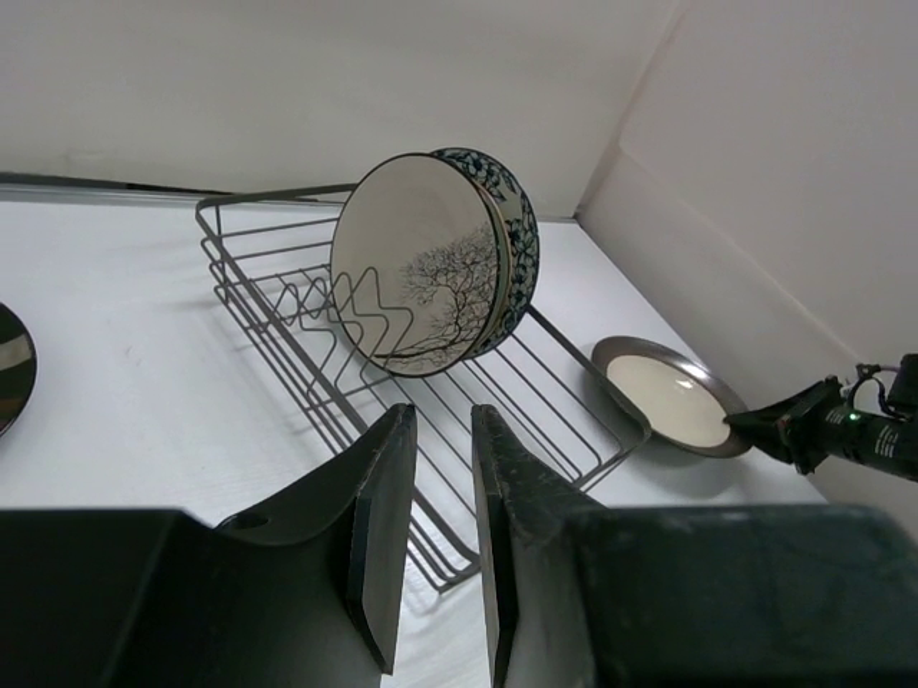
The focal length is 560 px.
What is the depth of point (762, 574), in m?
0.031
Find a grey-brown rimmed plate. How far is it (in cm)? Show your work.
Pixel: (683, 402)
Endpoints: (603, 340), (744, 451)
Size in the image = √((744 - 603)² + (451 - 340)²) = 179 px
Physical size ≈ 22.0 cm
Distance = focal length × physical size / size in the image = 560 × 22.0 / 179 = 68.8 cm
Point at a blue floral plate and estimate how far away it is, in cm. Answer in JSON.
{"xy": [474, 164], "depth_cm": 52.8}
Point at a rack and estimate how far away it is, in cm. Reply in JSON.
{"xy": [268, 268], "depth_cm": 63.8}
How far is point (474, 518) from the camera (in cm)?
50.5
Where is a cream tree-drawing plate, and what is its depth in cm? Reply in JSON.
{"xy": [416, 257], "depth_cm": 54.0}
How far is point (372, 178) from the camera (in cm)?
55.1
